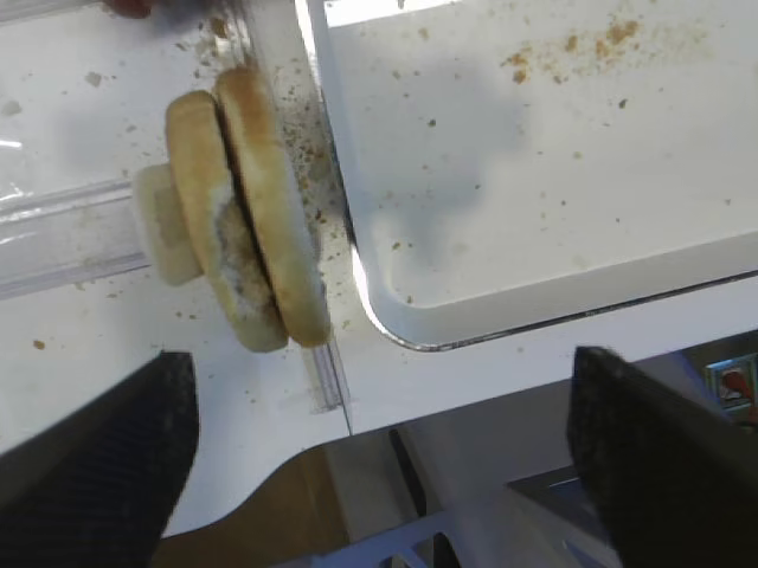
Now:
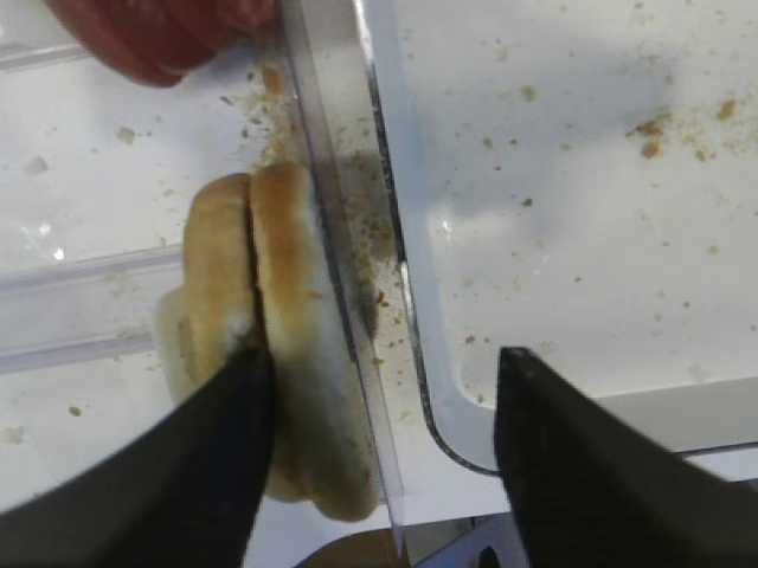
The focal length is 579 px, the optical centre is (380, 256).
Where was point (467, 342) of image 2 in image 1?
[394, 249]
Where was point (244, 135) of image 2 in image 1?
[196, 76]
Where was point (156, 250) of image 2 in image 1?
[119, 181]
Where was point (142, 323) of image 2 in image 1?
[106, 250]
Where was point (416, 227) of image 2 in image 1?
[344, 148]
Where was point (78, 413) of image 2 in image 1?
[42, 346]
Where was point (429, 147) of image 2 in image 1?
[350, 79]
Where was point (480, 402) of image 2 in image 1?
[409, 303]
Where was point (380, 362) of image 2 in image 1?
[323, 275]
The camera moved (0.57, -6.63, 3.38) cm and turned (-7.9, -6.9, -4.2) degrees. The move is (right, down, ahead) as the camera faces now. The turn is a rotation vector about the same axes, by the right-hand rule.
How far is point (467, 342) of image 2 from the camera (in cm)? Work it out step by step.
Same point in image 1: (394, 249)
Lens distortion: small
Without the rotation = (394, 249) rotated by (7.9, 6.9, 4.2) degrees = (468, 172)
Shift in y = 172 − 342 = -170 px
Pixels from centre = 172 − 256 = -84 px
Depth = (focal length × move down − pixels from centre × move ahead) / shift = (579 × (-6.63) − (-84) × 3.38) / (-170) = (-3838.77 − (-283.92)) / (-170) = -3554.85 / (-170) = 20.9 cm
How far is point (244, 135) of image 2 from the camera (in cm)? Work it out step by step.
Same point in image 1: (196, 76)
Lens distortion: small
Without the rotation = (196, 76) rotated by (7.9, 6.9, 4.2) degrees = (279, -20)
Shift in y = -20 − 135 = -155 px
Pixels from centre = -20 − 256 = -276 px
Depth = (focal length × move down − pixels from centre × move ahead) / shift = (579 × (-6.63) − (-276) × 3.38) / (-155) = (-3838.77 − (-932.88)) / (-155) = -2905.89 / (-155) = 18.7 cm
